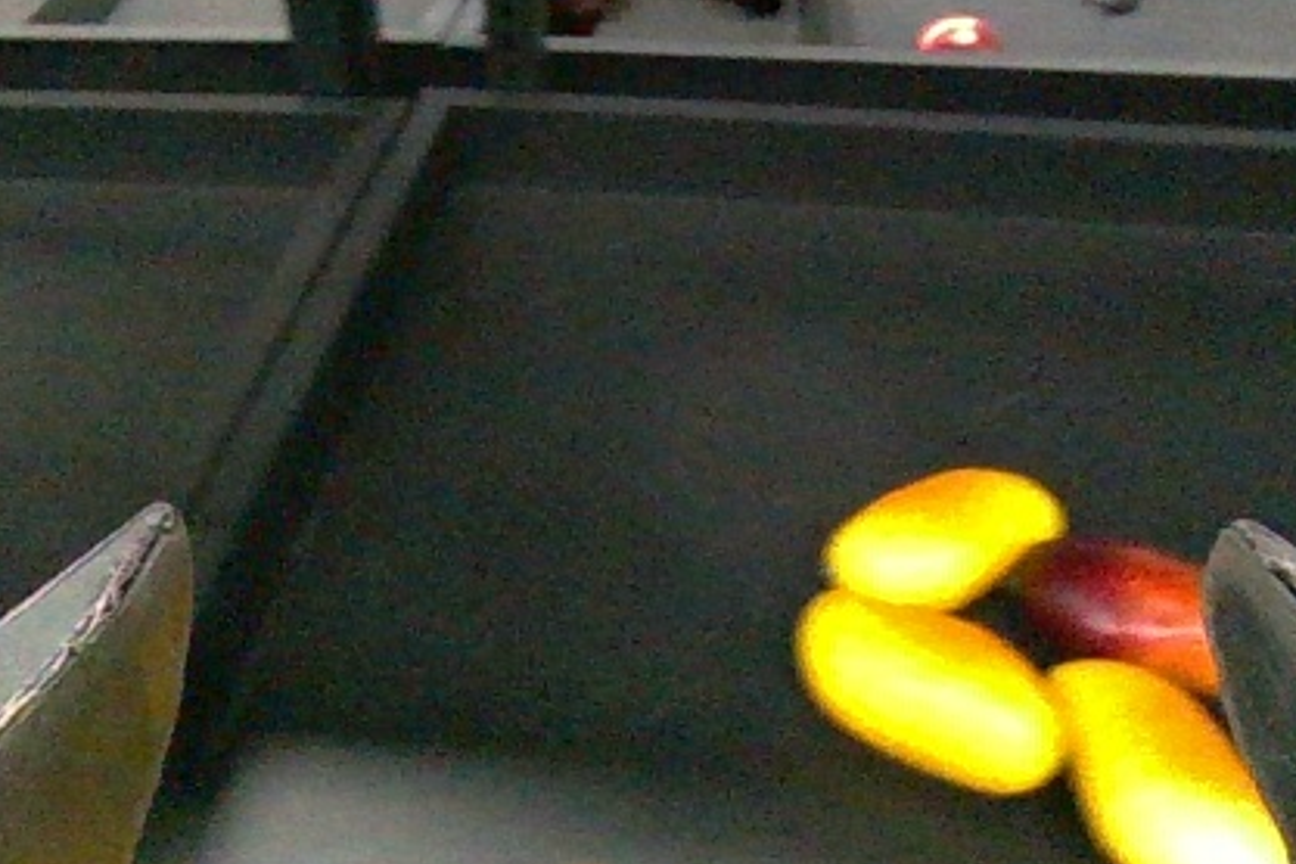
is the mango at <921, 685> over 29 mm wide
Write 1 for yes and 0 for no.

1

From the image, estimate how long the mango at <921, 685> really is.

Around 121 mm

